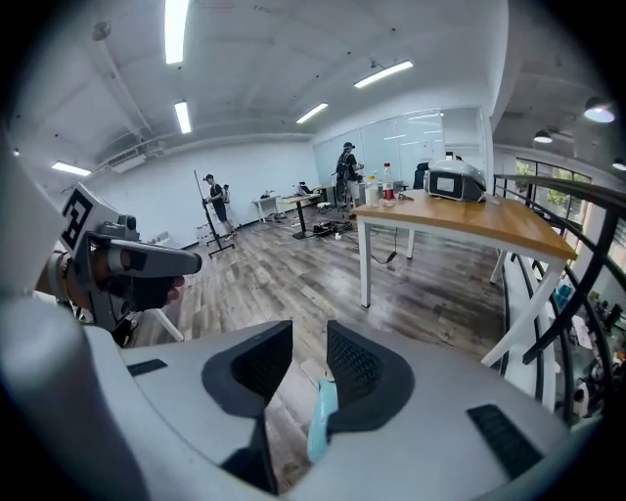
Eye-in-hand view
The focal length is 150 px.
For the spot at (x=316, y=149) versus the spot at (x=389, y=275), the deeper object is the spot at (x=316, y=149).
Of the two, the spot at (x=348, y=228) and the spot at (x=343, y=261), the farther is the spot at (x=348, y=228).
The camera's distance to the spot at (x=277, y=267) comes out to 1.92 metres.
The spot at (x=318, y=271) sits 1.68 metres from the camera.
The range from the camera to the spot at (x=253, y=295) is 1.47 metres.
